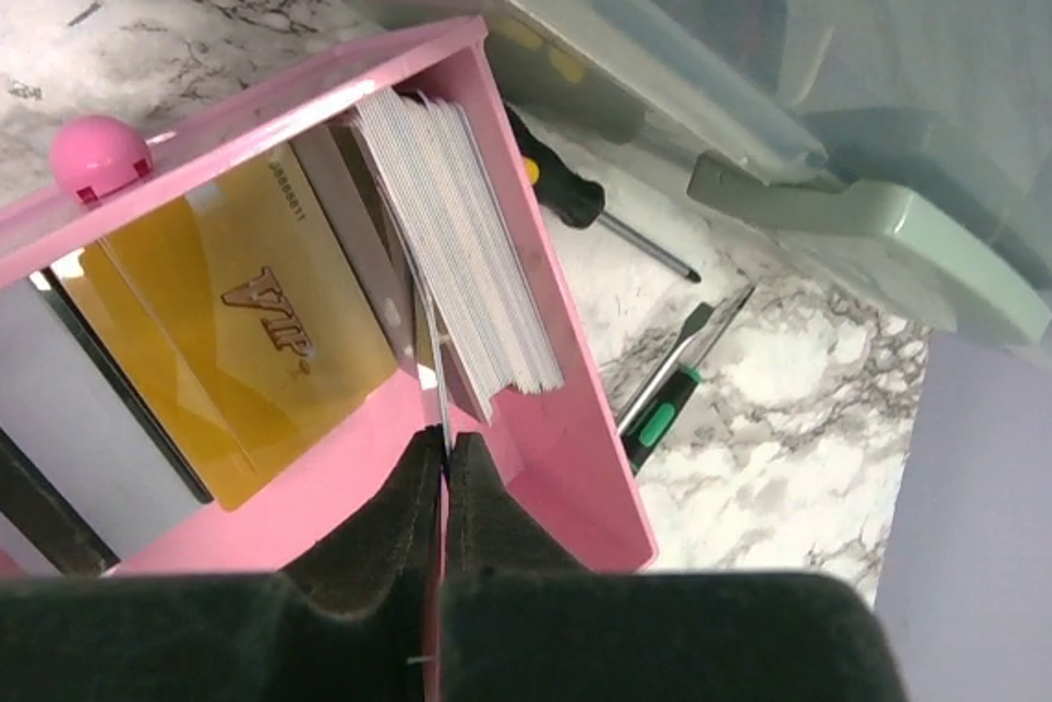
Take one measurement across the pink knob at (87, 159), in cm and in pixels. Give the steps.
Real span ≈ 1.9 cm
Edges: (53, 177), (137, 133)
Span in pixels = √((137 − 53)² + (177 − 133)²) = 95 px
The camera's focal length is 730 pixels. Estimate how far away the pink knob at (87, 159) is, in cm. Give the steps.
Depth = focal length × real span ÷ span in pixels = 730 × 1.9 ÷ 95 = 14.6 cm
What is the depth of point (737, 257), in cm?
32.0
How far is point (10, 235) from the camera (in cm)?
13.5
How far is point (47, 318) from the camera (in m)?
0.164
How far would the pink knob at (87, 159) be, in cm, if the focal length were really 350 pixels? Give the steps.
Depth = focal length × real span ÷ span in pixels = 350 × 1.9 ÷ 95 = 7.0 cm
